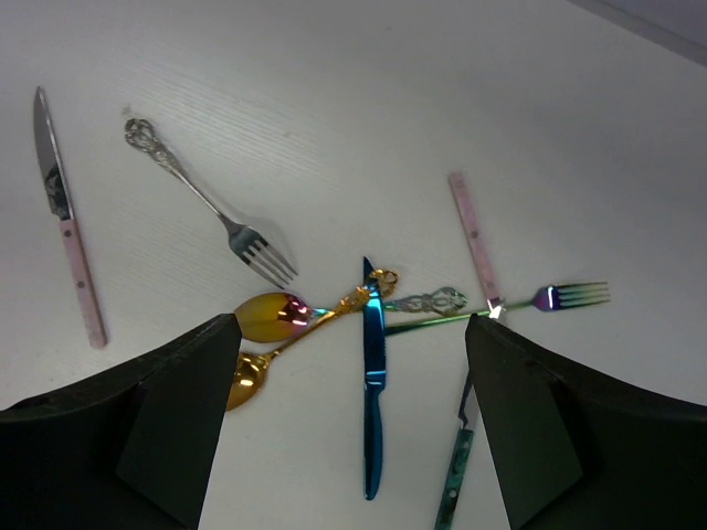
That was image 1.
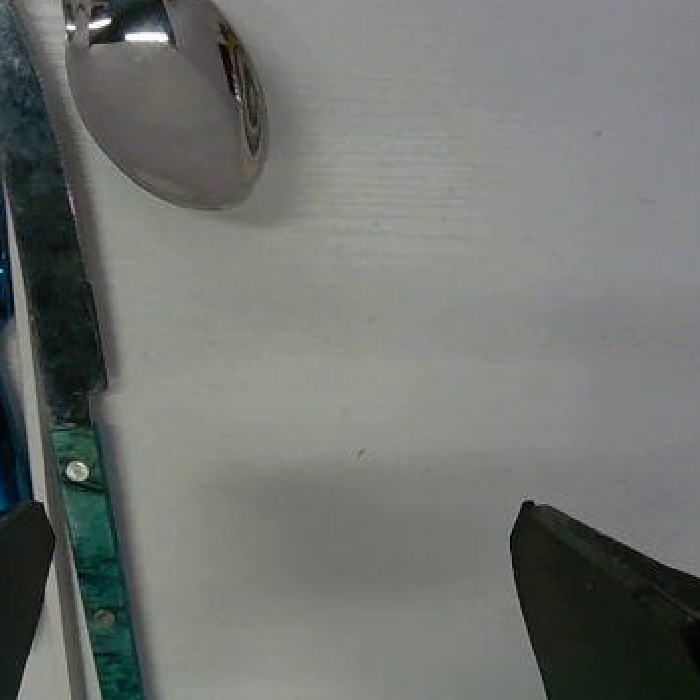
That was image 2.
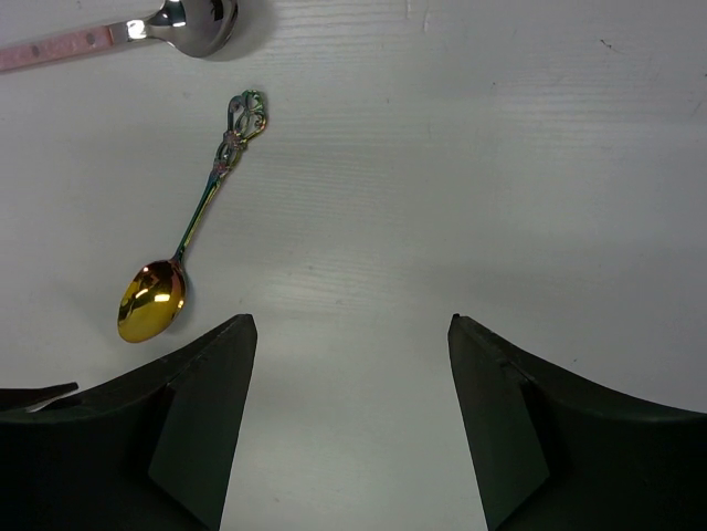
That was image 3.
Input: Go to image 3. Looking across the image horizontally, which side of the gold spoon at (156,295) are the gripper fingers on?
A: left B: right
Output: B: right
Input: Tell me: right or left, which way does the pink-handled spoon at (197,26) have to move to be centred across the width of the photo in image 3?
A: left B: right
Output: B: right
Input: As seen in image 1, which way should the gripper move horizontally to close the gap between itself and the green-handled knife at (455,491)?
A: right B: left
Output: A: right
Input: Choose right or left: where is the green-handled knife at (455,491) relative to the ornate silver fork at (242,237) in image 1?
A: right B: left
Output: A: right
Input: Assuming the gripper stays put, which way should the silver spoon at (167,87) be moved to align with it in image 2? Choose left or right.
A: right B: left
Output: A: right
